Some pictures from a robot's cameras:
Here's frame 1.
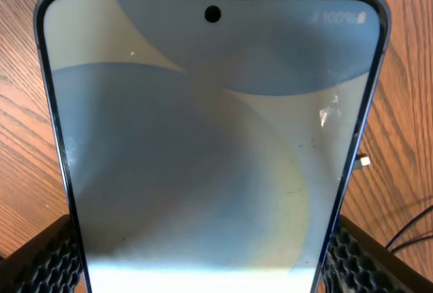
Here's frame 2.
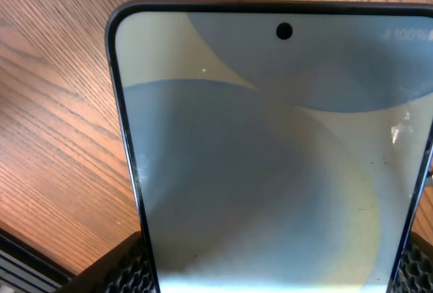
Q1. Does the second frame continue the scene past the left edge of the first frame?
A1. yes

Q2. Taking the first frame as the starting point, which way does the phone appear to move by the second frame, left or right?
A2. right

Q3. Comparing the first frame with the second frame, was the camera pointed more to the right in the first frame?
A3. yes

